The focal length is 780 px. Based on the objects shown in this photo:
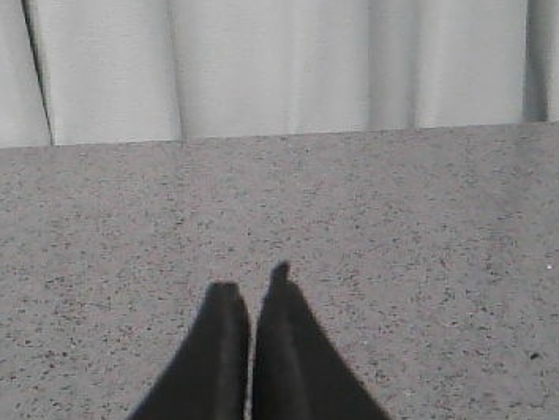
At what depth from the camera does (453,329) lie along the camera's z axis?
1.458 feet

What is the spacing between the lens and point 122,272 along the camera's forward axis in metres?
0.484

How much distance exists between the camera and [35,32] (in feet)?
1.897

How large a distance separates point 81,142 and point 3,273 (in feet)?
0.556

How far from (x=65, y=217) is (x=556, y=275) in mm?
319

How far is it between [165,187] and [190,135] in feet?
0.360

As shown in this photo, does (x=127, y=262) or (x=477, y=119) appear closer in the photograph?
(x=127, y=262)

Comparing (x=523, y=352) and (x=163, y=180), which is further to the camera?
(x=163, y=180)

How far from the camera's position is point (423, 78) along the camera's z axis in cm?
63.6

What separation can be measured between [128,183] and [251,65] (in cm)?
14.4

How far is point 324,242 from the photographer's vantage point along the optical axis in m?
0.512

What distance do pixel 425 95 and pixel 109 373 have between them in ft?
1.176

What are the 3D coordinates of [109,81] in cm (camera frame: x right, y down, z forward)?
(-13.3, -10.0, 59.8)

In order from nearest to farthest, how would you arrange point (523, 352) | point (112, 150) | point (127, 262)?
1. point (523, 352)
2. point (127, 262)
3. point (112, 150)

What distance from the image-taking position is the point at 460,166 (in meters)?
0.599

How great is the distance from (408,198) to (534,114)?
0.630ft

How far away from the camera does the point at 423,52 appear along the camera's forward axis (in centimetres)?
62.5

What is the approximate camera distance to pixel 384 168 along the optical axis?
596mm

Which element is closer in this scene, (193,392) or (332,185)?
(193,392)

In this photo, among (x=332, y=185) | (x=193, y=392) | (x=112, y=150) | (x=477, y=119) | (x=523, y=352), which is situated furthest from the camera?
(x=477, y=119)

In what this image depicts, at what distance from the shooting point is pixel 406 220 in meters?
0.536

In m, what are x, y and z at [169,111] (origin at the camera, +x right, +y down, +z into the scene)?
(-0.089, -0.080, 0.624)

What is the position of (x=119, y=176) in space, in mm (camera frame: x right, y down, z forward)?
(-120, -25, 580)
